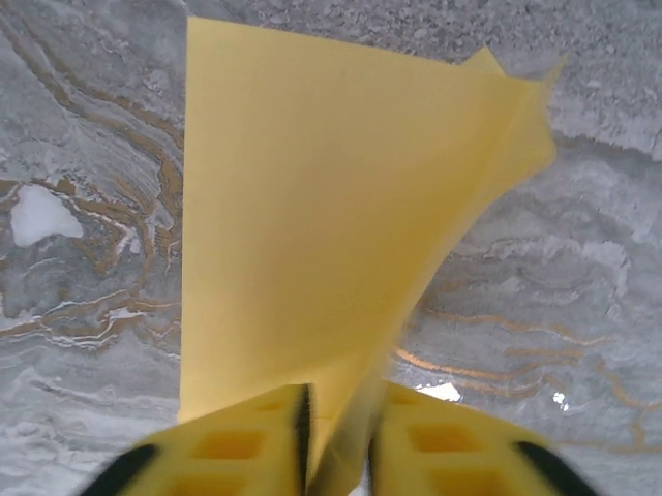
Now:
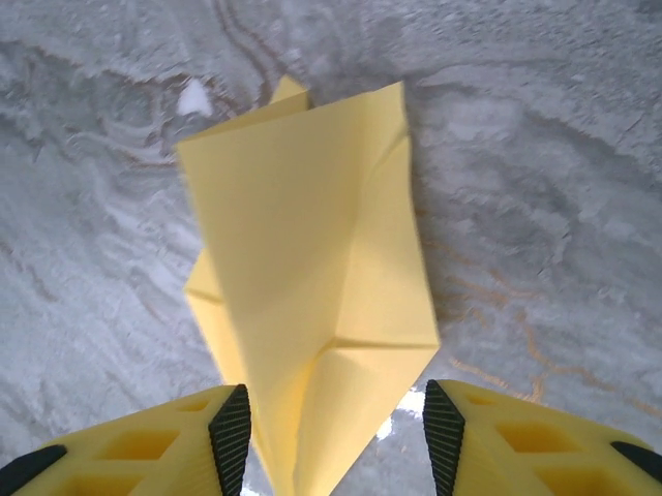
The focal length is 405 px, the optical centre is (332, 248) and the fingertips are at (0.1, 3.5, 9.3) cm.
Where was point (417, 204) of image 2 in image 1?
[445, 276]
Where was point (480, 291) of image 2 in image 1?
[548, 354]
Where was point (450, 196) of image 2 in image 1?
[484, 255]
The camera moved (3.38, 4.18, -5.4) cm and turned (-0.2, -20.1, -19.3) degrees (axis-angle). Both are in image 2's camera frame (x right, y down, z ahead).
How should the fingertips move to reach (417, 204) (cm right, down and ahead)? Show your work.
In image 1: (445, 276)
Lens distortion: small
With the camera's turn undone = (445, 276) rotated by (0.2, 20.1, 19.3) degrees = (600, 348)
Parallax in x = 600 - 417 = 183 px
Pixels from centre = 600 - 332 = 268 px
Depth = (focal length × move right - pixels from centre × move ahead) / parallax = (405 × 3.38 - 268 × (-5.4)) / 183 = (1368.9 - (-1447.2)) / 183 = 2816.1 / 183 = 15.4 cm
Right of the camera = (x - centre x) × depth / focal length = (417 - 332) × 15.4 / 405 = 3.2 cm
Down from the camera = (y - centre y) × depth / focal length = (204 - 248) × 15.4 / 405 = -1.7 cm
Offset = (right, down, depth) - fingertips = (3.2, -1.7, 15.4) - (0.1, 3.5, 9.3) = (3.1, -5.2, 6.1) cm
Between the fingers? no
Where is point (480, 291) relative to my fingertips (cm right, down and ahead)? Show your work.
In image 1: (548, 354)
Lens distortion: small
With the camera's turn undone = (548, 354) rotated by (0.2, 20.1, 19.3) degrees = (710, 496)
Parallax in x = 710 - 480 = 230 px
Pixels from centre = 710 - 332 = 378 px
Depth = (focal length × move right - pixels from centre × move ahead) / parallax = (405 × 3.38 - 378 × (-5.4)) / 230 = (1368.9 - (-2041.2)) / 230 = 3410.1 / 230 = 14.8 cm
Right of the camera = (x - centre x) × depth / focal length = (480 - 332) × 14.8 / 405 = 5.4 cm
Down from the camera = (y - centre y) × depth / focal length = (291 - 248) × 14.8 / 405 = 1.6 cm
Offset = (right, down, depth) - fingertips = (5.4, 1.6, 14.8) - (0.1, 3.5, 9.3) = (5.3, -1.9, 5.5) cm
Between the fingers? no
